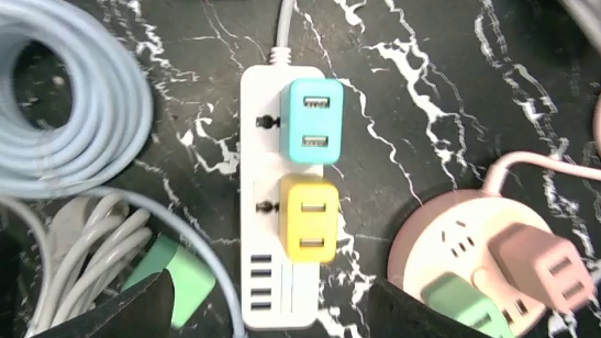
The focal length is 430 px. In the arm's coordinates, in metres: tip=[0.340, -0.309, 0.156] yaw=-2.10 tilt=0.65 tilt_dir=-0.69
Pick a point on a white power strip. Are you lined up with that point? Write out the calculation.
White power strip: pixel (279, 288)
Where the gripper would land if lowered vertically: (249, 217)
Error right in the image ≈ 0.018 m
Error up in the image ≈ -0.045 m
Image right, in the arm's axes = (cos(yaw), sin(yaw)) = (cos(-2.10), sin(-2.10)) = (-0.505, -0.863)
Image up, in the arm's axes = (-sin(yaw), cos(yaw)) = (0.863, -0.505)
Move = error right · image right + error up · image up = 0.018 · (-0.505, -0.863) + (-0.045) · (0.863, -0.505) = (-0.048, 0.007) m
Target = tip + move = (0.340, -0.309) + (-0.048, 0.007) = (0.292, -0.302) m
Length of the move = √((-0.048)² + 0.007²) = 0.049 m
Lined up (within 0.02 m)? 0.049 ≥ 0.02, so no
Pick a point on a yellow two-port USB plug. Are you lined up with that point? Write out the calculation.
Yellow two-port USB plug: pixel (309, 209)
Where the gripper would land if lowered vertically: (249, 217)
Error right in the image ≈ 0.026 m
Error up in the image ≈ 0.013 m
Image right, in the arm's axes = (cos(yaw), sin(yaw)) = (cos(-2.10), sin(-2.10)) = (-0.505, -0.863)
Image up, in the arm's axes = (-sin(yaw), cos(yaw)) = (0.863, -0.505)
Move = error right · image right + error up · image up = 0.026 · (-0.505, -0.863) + 0.013 · (0.863, -0.505) = (-0.002, -0.029) m
Target = tip + move = (0.340, -0.309) + (-0.002, -0.029) = (0.338, -0.338) m
Length of the move = √((-0.002)² + (-0.029)²) = 0.029 m
Lined up (within 0.02 m)? 0.029 ≥ 0.02, so no
